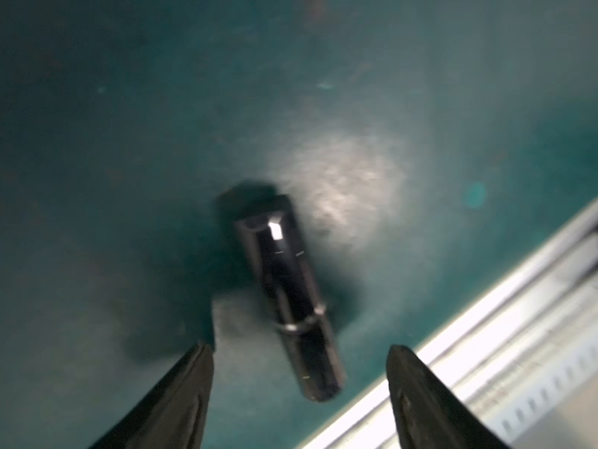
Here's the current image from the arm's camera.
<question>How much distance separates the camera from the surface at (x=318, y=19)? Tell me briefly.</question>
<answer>It's about 7.4 centimeters away.</answer>
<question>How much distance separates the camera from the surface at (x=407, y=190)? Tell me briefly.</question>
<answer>It's about 10.1 centimeters away.</answer>
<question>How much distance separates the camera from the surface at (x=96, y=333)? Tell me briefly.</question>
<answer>It's about 8.8 centimeters away.</answer>
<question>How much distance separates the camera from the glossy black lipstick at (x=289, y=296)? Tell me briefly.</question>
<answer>It's about 8.7 centimeters away.</answer>
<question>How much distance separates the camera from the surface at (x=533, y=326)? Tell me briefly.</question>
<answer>It's about 15.2 centimeters away.</answer>
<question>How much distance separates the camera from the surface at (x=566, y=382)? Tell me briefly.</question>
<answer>It's about 18.2 centimeters away.</answer>
